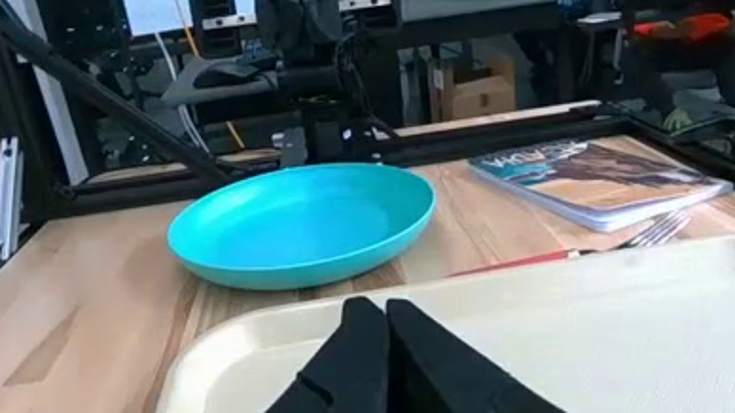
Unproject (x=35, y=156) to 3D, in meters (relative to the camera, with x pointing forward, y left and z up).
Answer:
(0.710, 0.399, 0.060)

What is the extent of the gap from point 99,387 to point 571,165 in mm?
528

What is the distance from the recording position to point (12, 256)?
650 millimetres

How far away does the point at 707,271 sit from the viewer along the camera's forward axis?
45.3cm

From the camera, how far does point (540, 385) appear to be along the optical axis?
357mm

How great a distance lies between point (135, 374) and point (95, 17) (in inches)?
136.47

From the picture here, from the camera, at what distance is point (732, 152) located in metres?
0.667

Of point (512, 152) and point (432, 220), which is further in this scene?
point (512, 152)

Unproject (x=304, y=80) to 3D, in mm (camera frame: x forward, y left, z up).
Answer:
(685, 72, 140)

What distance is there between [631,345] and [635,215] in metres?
0.203

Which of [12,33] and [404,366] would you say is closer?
[404,366]

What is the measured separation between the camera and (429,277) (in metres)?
0.492

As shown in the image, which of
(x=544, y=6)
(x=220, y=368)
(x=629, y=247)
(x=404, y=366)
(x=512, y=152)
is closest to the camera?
(x=404, y=366)

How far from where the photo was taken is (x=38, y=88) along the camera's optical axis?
2.374 ft

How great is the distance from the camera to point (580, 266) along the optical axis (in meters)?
0.450

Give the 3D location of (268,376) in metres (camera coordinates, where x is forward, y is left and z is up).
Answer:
(0.398, 0.066, -0.112)

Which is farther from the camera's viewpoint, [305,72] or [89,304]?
[305,72]

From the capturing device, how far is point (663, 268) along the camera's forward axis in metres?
0.455

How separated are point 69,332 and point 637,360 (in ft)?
1.364

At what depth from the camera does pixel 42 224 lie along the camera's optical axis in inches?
29.02

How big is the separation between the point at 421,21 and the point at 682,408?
89.7cm

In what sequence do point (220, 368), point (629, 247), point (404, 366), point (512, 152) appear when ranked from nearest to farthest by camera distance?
point (404, 366) → point (220, 368) → point (629, 247) → point (512, 152)

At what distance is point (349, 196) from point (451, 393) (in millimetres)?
590
